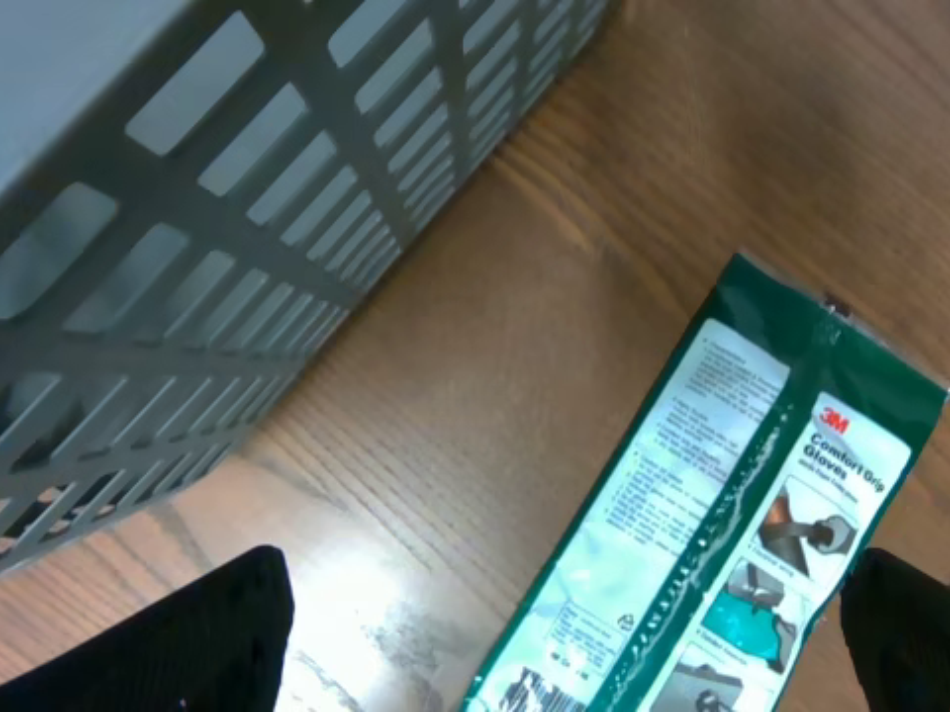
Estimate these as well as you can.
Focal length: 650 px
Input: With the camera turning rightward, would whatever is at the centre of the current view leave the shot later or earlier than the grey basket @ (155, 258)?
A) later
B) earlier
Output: A
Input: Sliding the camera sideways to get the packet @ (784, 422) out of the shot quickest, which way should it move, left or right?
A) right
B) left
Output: B
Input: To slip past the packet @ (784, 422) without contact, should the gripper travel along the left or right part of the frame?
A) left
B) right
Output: A
